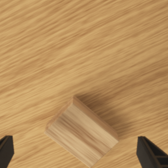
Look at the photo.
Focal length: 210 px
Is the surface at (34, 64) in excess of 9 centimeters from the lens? Yes.
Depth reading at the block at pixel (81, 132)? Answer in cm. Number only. 18.7
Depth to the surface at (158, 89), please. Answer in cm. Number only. 19.8
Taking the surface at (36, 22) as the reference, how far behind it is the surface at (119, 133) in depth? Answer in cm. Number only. 3.1
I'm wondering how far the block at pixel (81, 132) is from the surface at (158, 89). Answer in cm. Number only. 8.3
